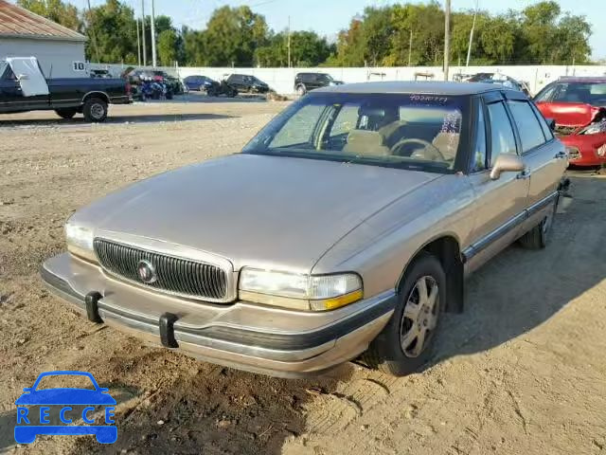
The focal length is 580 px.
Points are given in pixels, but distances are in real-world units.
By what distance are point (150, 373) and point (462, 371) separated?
1856mm

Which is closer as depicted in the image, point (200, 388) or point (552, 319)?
point (200, 388)

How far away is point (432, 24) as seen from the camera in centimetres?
7219

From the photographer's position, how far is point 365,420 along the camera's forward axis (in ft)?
9.80

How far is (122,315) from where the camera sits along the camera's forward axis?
9.47ft

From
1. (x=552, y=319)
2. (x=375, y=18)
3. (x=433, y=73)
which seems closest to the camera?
(x=552, y=319)

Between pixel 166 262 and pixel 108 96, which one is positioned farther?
pixel 108 96

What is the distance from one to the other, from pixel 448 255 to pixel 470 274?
42cm

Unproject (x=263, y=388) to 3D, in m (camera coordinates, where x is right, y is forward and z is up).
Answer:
(-0.22, 3.27, -0.91)

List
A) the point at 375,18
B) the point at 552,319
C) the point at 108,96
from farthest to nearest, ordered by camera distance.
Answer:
the point at 375,18
the point at 108,96
the point at 552,319

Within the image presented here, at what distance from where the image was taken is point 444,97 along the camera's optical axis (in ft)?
13.5

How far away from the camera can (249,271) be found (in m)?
2.68

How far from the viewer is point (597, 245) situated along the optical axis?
5.91 meters

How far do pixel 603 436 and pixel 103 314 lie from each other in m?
2.60

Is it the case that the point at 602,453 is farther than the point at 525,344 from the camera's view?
No

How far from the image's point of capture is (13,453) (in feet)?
8.86

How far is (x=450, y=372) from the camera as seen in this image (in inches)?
137

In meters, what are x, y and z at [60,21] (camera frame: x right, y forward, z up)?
(-29.73, 70.81, 25.21)

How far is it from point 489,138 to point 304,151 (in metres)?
1.33

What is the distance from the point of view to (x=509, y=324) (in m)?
4.11

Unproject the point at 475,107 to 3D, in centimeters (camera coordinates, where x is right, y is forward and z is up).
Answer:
(122, 407, 84)

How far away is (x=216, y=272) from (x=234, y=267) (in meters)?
0.11

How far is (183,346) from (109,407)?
0.67 meters
